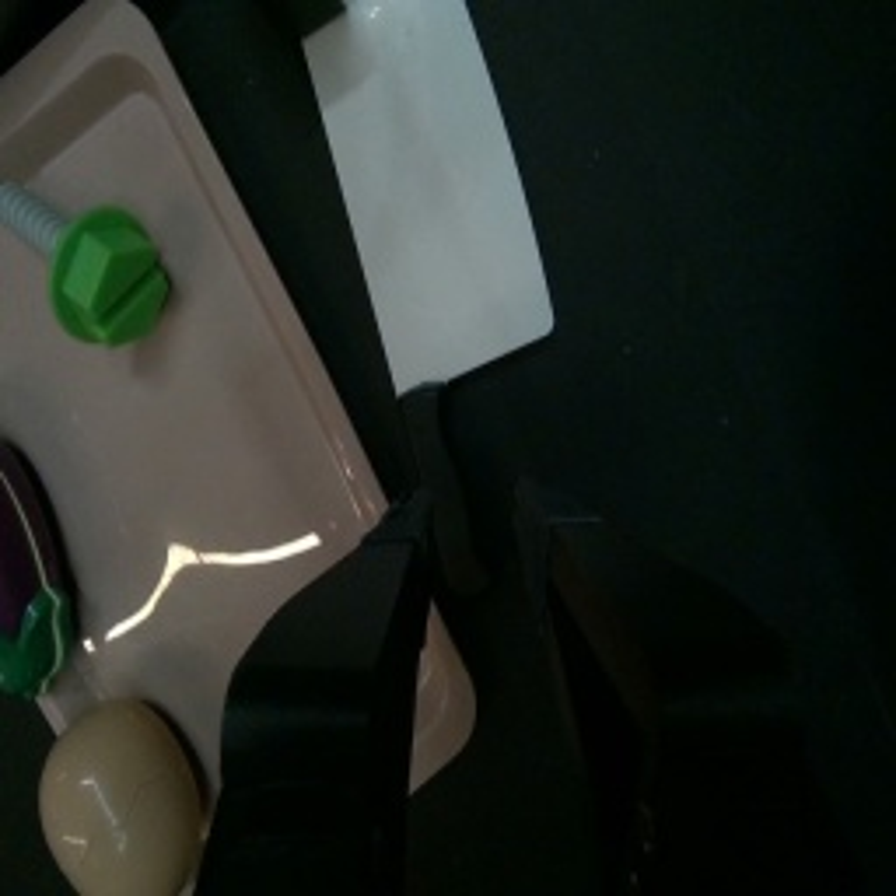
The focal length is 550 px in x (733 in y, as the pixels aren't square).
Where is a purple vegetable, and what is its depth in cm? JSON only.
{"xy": [22, 561], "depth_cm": 19.1}
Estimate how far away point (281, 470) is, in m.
0.196
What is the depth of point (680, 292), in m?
0.181
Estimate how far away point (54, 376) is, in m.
0.206
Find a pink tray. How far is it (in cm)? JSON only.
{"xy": [246, 386], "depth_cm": 19.5}
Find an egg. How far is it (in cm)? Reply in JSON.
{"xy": [113, 799], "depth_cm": 17.6}
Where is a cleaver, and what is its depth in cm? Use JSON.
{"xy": [439, 194], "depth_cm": 18.4}
